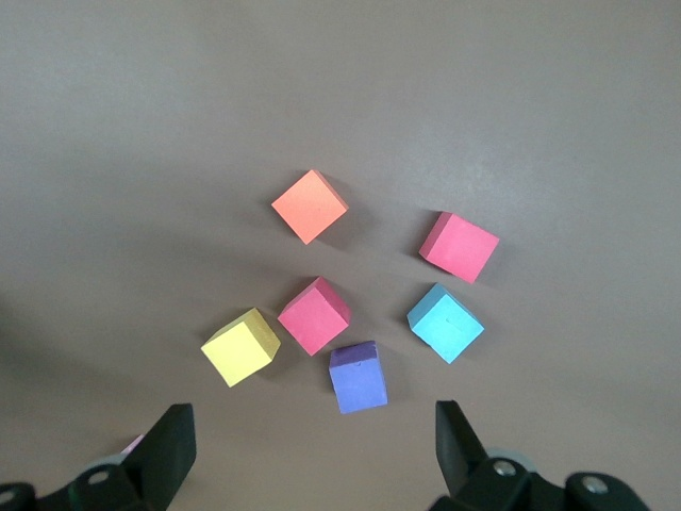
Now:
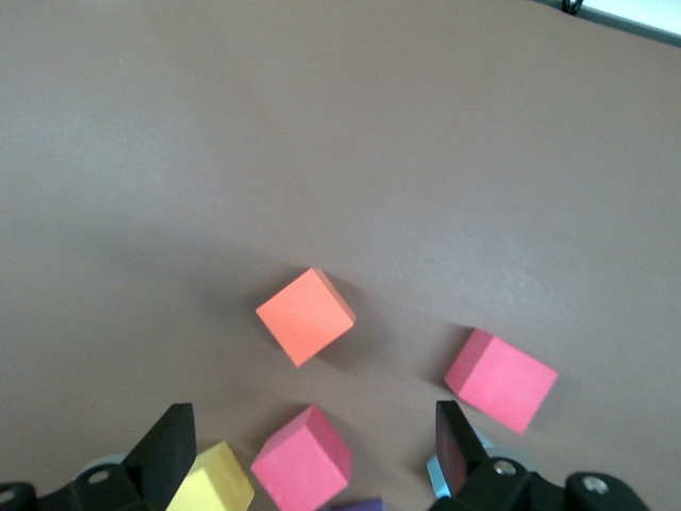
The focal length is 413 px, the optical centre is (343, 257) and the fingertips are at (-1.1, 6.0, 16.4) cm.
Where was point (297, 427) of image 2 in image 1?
[309, 290]
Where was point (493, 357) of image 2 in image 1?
[451, 229]
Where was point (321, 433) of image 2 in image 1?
[327, 295]
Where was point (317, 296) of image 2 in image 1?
[317, 192]
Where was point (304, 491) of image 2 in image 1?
[318, 331]
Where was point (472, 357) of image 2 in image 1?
[438, 231]
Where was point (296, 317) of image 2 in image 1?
[302, 209]
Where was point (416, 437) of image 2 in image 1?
[398, 296]
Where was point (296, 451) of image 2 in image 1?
[310, 306]
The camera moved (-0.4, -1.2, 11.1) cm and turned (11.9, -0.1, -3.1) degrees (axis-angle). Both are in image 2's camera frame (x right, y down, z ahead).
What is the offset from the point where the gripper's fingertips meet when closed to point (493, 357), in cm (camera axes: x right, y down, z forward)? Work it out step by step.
Same point in image 1: (451, 229)
Lens distortion: small
Corrected for the turn = (451, 229) rotated by (-11.9, 0.1, 3.1) degrees = (452, 321)
Parallax in x = 452 - 493 = -41 px
Pixels from centre = 452 - 343 = 109 px
Depth = (focal length × move right - pixels from centre × move ahead) / parallax = (413 × (-0.4) - 109 × 11.1) / (-41) = (-165.2 - 1209.9) / (-41) = -1375.1 / (-41) = 33.5 cm
Right of the camera = (x - centre x) × depth / focal length = (493 - 343) × 33.5 / 413 = 12.2 cm
Down from the camera = (y - centre y) × depth / focal length = (357 - 257) × 33.5 / 413 = 8.1 cm
Offset = (right, down, depth) - fingertips = (12.2, 8.1, 33.5) - (-1.1, 6.0, 16.4) = (13.3, 2.1, 17.1) cm
Between the fingers? no
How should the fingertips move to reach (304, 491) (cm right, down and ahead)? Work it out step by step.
Same point in image 1: (318, 331)
Lens distortion: small
Corrected for the turn = (318, 331) rotated by (-11.9, 0.1, 3.1) degrees = (311, 423)
Parallax in y = 423 - 491 = -68 px
Pixels from centre = 423 - 257 = 166 px
Depth = (focal length × move down - pixels from centre × move ahead) / parallax = (413 × (-1.2) - 166 × 11.1) / (-68) = (-495.6 - 1842.6) / (-68) = -2338.2 / (-68) = 34.4 cm
Right of the camera ≈ -3.2 cm
Down from the camera ≈ 19.7 cm
Offset = (right, down, depth) - fingertips = (-3.2, 19.7, 34.4) - (-1.1, 6.0, 16.4) = (-2.1, 13.7, 18.0) cm
Between the fingers? no
